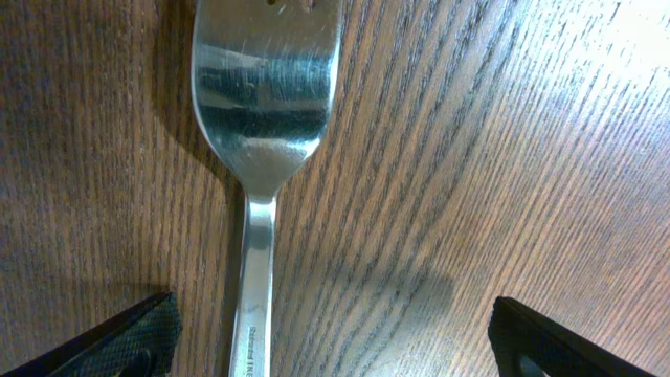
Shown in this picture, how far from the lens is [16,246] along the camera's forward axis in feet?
0.292

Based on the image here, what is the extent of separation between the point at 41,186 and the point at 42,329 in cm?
4.7

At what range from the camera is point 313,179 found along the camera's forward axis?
89 millimetres

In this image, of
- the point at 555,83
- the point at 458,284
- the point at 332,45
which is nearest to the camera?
the point at 332,45

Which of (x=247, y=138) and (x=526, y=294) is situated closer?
(x=247, y=138)

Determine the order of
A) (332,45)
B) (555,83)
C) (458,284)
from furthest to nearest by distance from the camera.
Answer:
(458,284)
(555,83)
(332,45)

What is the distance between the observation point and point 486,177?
3.64 inches

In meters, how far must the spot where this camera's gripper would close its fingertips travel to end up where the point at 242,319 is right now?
0.027

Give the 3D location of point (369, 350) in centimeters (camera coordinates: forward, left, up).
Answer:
(11.3, -1.2, -5.4)

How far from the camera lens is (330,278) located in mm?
101

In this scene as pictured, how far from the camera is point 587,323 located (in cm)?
11.6

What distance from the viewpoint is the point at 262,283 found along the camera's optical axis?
0.317ft

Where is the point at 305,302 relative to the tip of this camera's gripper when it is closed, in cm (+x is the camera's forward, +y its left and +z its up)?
(0.8, 0.8, 0.0)

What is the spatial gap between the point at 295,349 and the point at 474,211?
0.233 ft

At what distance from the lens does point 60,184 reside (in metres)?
0.084

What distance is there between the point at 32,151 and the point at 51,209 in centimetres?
1.6

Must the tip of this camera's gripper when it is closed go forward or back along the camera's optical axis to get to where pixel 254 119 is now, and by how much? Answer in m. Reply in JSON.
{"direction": "back", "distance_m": 0.027}

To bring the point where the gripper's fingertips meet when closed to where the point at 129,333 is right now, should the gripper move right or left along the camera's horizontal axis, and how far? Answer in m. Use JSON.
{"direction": "left", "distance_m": 0.044}

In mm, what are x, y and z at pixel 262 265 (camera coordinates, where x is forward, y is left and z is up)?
(94, 19, -22)

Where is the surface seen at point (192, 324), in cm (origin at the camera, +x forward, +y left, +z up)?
(10.3, 4.3, -4.2)

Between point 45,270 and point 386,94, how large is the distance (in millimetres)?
103

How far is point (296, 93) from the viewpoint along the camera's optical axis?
0.066 m

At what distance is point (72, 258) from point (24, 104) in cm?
4.1

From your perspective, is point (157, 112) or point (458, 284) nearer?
point (157, 112)

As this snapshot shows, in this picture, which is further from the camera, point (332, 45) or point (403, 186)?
point (403, 186)

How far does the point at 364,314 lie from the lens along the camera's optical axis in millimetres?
107

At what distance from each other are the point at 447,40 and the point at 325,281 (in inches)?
2.84
